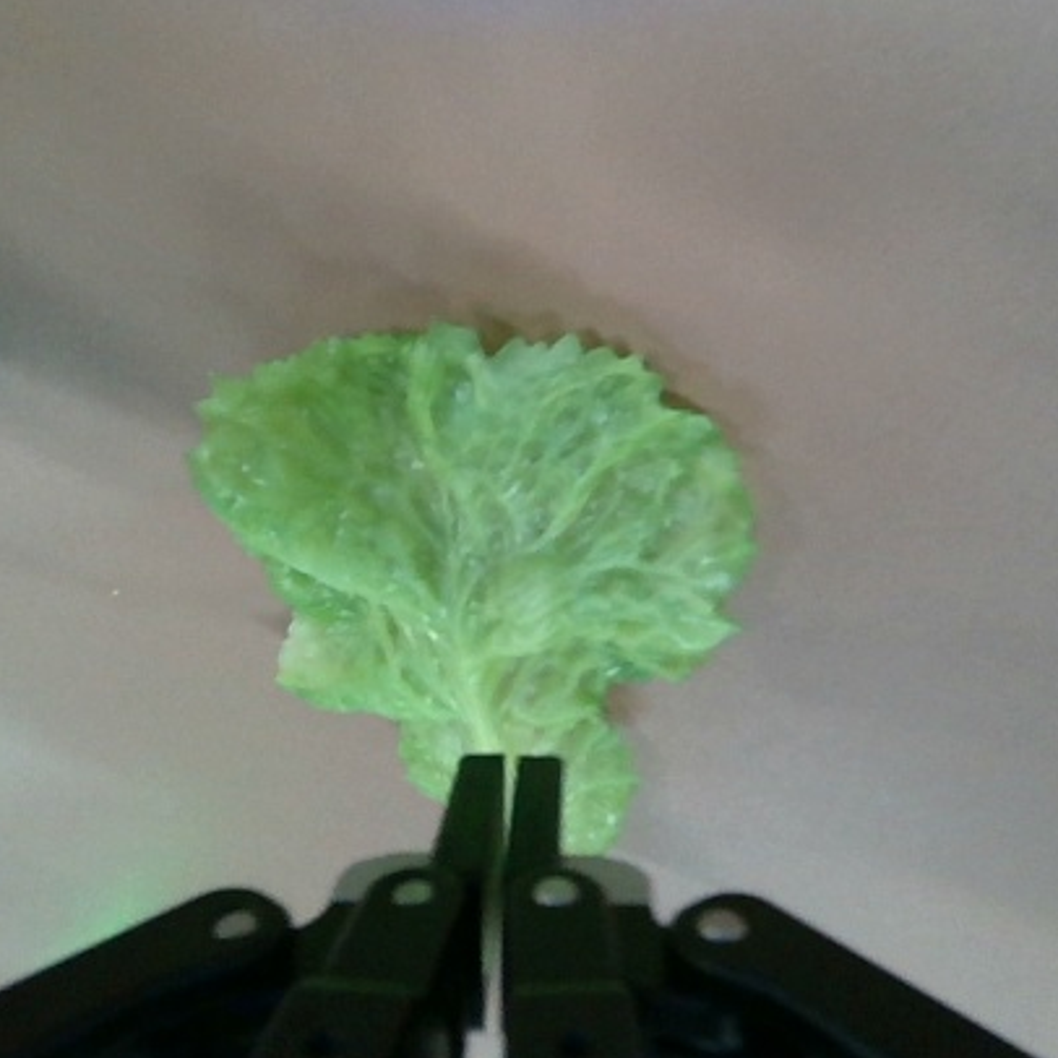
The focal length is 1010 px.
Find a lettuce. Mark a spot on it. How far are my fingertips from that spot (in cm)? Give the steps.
Where the fingertips would meet: pixel (516, 819), depth ≈ 16.4 cm
Lettuce: pixel (499, 538), depth ≈ 18.4 cm
Forward = object depth − fingertip depth = 18.4 − 16.4 = 2.0 cm
Right of the fingertips ≈ -0.4 cm
Down from the fingertips ≈ -4.4 cm
Straight-line distance = √(forward² + right² + down²) = √(2.0² + (-0.4)² + (-4.4)²) = 4.8 cm
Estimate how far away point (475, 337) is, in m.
0.183
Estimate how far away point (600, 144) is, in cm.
16.2
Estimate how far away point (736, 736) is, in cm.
24.3
